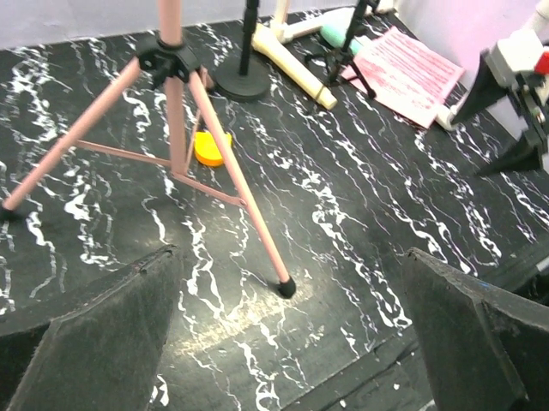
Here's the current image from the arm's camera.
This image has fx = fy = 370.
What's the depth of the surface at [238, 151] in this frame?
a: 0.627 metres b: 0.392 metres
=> a: 0.627 metres
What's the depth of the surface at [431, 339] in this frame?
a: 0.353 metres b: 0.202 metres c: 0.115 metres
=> c: 0.115 metres
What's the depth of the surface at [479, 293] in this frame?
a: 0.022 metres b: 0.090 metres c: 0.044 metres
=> b: 0.090 metres
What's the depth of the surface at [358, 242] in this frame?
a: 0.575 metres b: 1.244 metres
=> a: 0.575 metres
